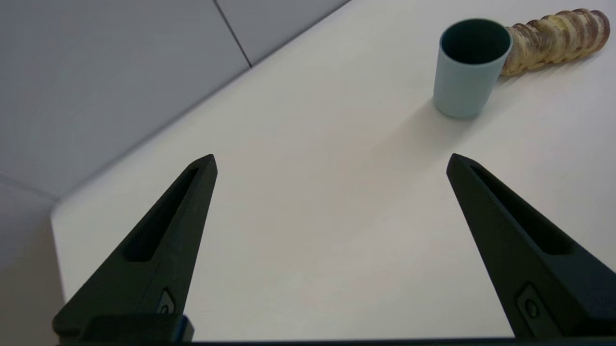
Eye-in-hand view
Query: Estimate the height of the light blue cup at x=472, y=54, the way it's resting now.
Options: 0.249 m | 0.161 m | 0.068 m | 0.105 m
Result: 0.105 m
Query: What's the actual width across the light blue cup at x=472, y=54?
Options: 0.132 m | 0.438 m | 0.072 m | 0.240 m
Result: 0.072 m
